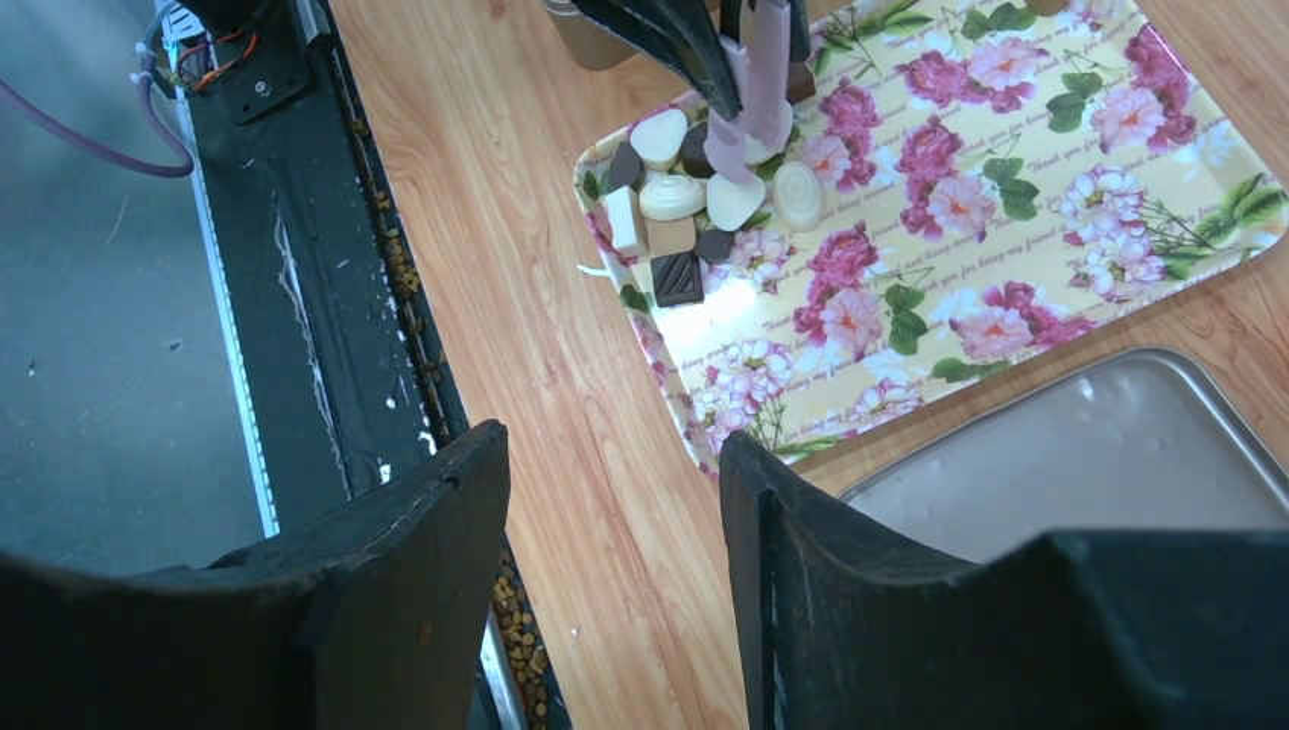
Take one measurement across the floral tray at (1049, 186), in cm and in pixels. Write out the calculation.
Real size ≈ 29.7 cm
Edges: (629, 320), (1188, 71)
Size in pixels = √((1188 − 629)² + (320 − 71)²) = 612 px
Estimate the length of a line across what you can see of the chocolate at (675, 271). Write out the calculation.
Real size ≈ 2.7 cm
Edges: (674, 254), (679, 304)
Size in pixels = √((679 − 674)² + (304 − 254)²) = 50 px
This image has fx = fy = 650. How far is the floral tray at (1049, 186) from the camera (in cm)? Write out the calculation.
Distance from the camera = focal length × real size / size in pixels = 650 × 29.7 / 612 = 31.5 cm
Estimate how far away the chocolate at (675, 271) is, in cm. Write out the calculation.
Distance from the camera = focal length × real size / size in pixels = 650 × 2.7 / 50 = 35.1 cm
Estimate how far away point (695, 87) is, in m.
0.26
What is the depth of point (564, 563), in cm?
35.9
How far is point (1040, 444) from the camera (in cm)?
30.8
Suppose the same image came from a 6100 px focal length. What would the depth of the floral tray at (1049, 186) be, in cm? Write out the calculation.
Distance from the camera = focal length × real size / size in pixels = 6100 × 29.7 / 612 = 296.0 cm
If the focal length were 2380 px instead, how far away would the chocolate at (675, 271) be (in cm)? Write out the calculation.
Distance from the camera = focal length × real size / size in pixels = 2380 × 2.7 / 50 = 128.5 cm
